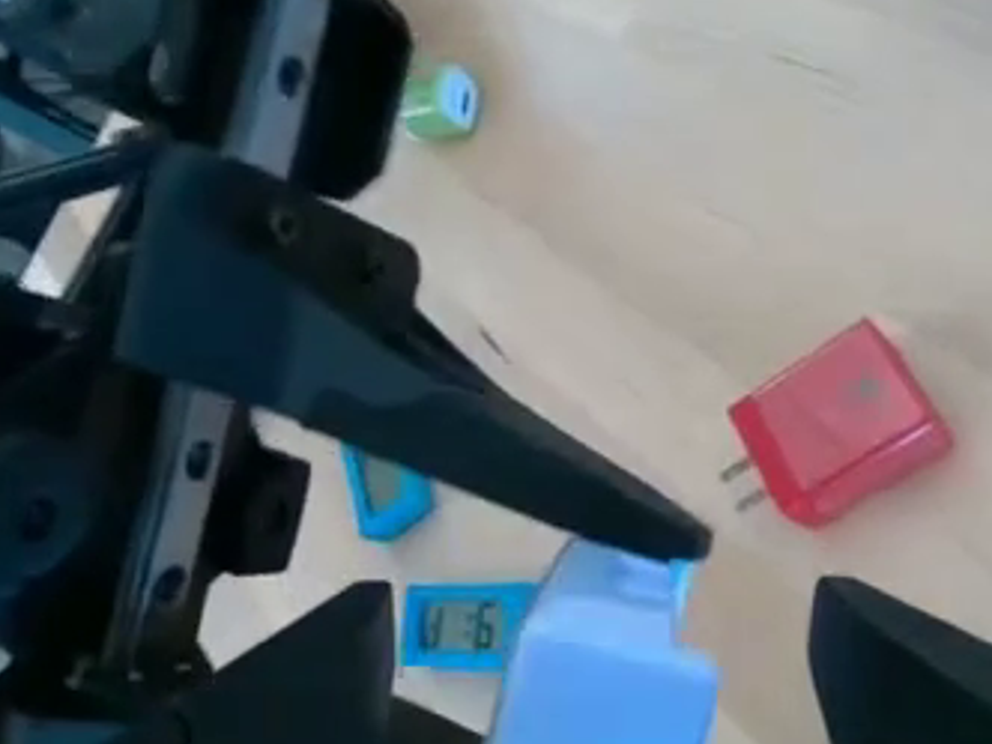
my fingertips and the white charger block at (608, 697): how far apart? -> 3.6cm.
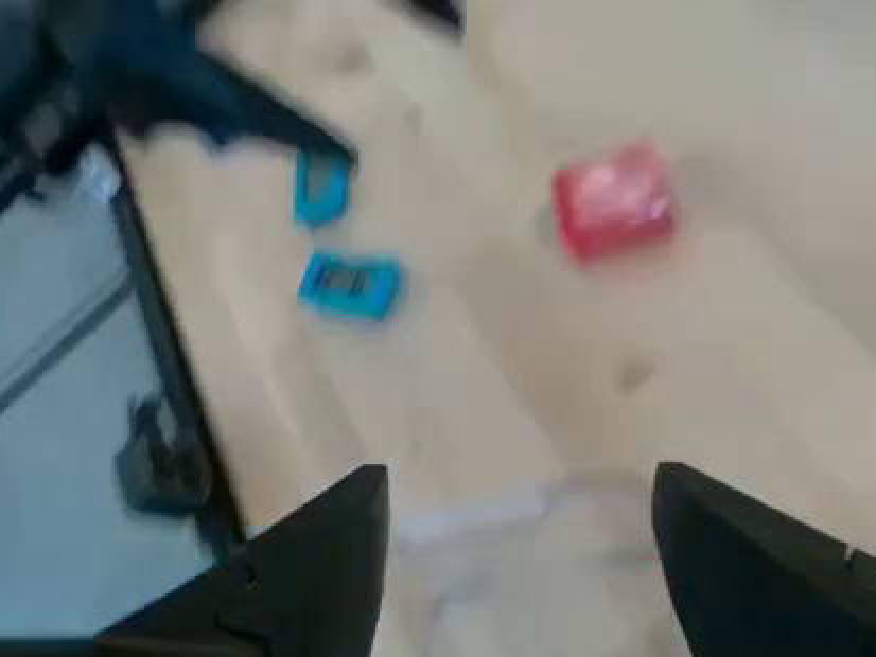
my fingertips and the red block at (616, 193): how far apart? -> 27.5cm.
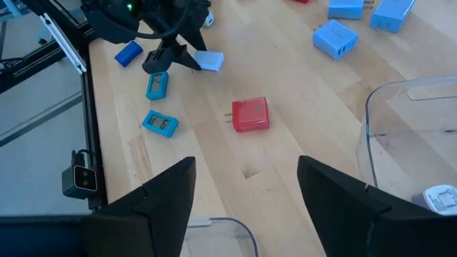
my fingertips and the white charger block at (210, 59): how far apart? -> 37.7cm.
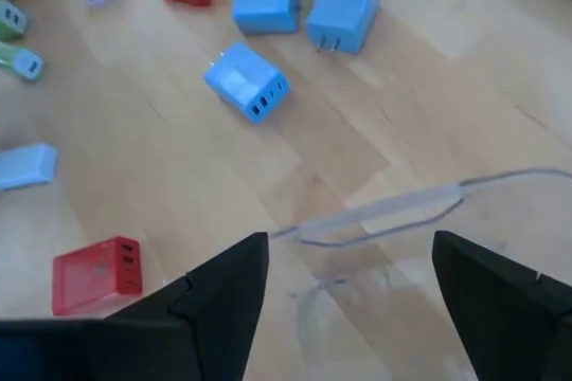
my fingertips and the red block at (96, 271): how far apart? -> 23.3cm.
